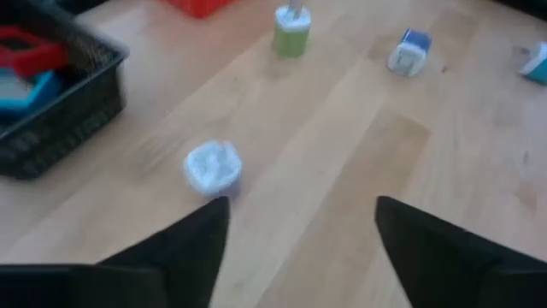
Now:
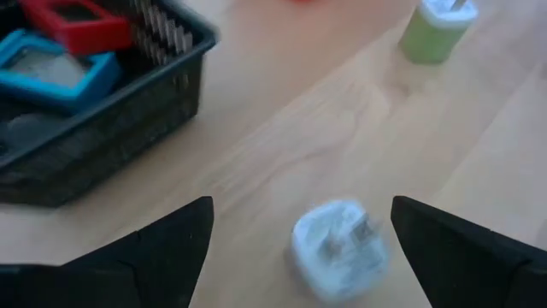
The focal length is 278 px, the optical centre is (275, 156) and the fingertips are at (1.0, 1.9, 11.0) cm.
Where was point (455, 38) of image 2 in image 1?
[303, 38]
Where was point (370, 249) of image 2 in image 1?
[228, 161]
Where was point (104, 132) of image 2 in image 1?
[55, 123]
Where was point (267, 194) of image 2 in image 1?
[178, 154]
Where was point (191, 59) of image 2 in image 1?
[109, 69]
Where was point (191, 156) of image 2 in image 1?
[122, 138]
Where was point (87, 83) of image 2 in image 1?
[34, 94]
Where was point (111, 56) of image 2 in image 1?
[51, 73]
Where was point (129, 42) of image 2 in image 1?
[64, 62]
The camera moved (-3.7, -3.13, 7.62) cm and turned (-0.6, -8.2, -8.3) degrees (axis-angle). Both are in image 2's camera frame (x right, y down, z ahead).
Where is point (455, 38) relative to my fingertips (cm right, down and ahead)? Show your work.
Same point in image 1: (303, 38)
Lens distortion: small
Corrected for the turn = (303, 38) rotated by (0.6, 8.2, 8.3) degrees = (362, 39)
Disparity in x = 362 − 455 = -93 px
Pixels from centre = 362 − 275 = 87 px
Depth = (focal length × move right − pixels from centre × move ahead) / disparity = (278 × (-3.7) − 87 × 7.62) / (-93) = (-1028.6 − 662.94) / (-93) = -1691.54 / (-93) = 18.2 cm
Right of the camera ≈ 12.0 cm
Down from the camera ≈ -7.9 cm
Offset = (right, down, depth) − fingertips = (12.0, -7.9, 18.2) − (1.0, 1.9, 11.0) = (11.0, -9.8, 7.2) cm
Is that point where the fingertips would close? no
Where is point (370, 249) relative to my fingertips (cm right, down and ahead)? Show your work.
Same point in image 1: (228, 161)
Lens distortion: small
Corrected for the turn = (228, 161) rotated by (0.6, 8.2, 8.3) degrees = (268, 154)
Disparity in x = 268 − 370 = -102 px
Pixels from centre = 268 − 275 = -7 px
Depth = (focal length × move right − pixels from centre × move ahead) / disparity = (278 × (-3.7) − (-7) × 7.62) / (-102) = (-1028.6 − (-53.34)) / (-102) = -975.26 / (-102) = 9.6 cm
Right of the camera = (x − centre x) × depth / focal length = (370 − 275) × 9.6 / 278 = 3.3 cm
Down from the camera = (y − centre y) × depth / focal length = (249 − 156) × 9.6 / 278 = 3.2 cm
Offset = (right, down, depth) − fingertips = (3.3, 3.2, 9.6) − (1.0, 1.9, 11.0) = (2.3, 1.3, -1.4) cm
Is that point where the fingertips would close? maybe
